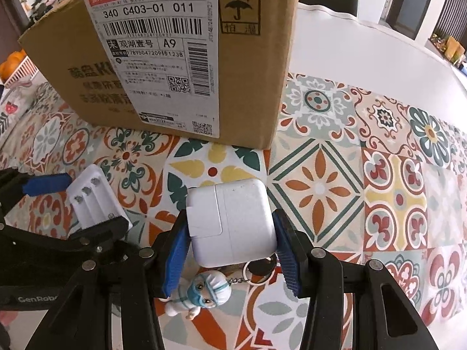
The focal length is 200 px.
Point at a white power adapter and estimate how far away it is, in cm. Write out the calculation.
Position in the image: (231, 226)
Edge pixels: (188, 230), (271, 216)
Apparent size = sqrt((271 - 188)^2 + (230 - 216)^2) = 84 px
True size: about 4.2 cm
Depth = focal length * true size / apparent size = 200 * 4.2 / 84 = 10.0 cm
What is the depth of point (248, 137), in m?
0.160
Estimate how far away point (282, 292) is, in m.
0.125
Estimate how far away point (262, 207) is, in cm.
10.0
